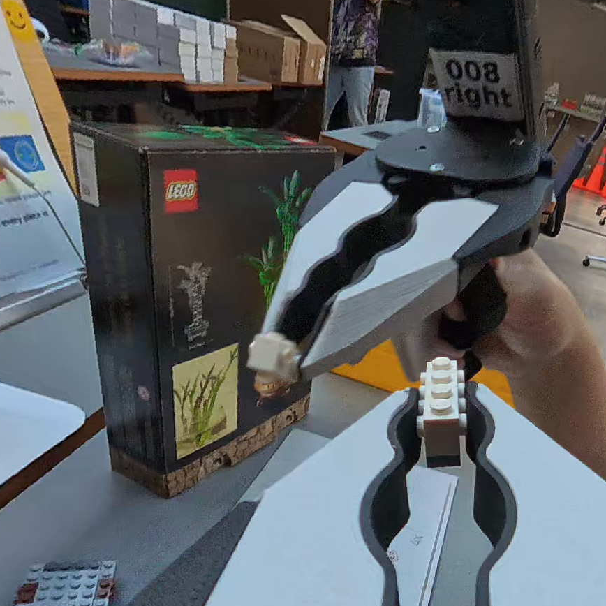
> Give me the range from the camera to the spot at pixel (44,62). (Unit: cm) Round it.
54 centimetres
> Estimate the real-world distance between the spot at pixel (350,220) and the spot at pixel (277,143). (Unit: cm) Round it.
26 centimetres
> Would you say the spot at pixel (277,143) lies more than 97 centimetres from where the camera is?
No
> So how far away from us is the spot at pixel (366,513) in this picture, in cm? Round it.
9 centimetres
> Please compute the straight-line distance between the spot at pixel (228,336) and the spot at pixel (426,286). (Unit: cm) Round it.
30 centimetres
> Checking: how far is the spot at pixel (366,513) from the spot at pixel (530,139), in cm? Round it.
23 centimetres
